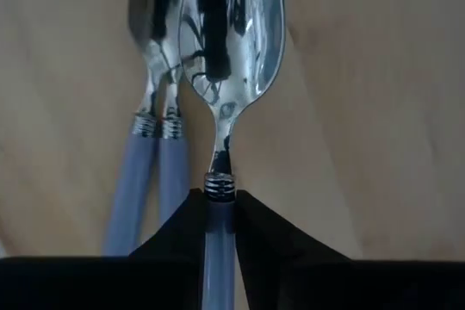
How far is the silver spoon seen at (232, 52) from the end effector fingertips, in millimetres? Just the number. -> 57
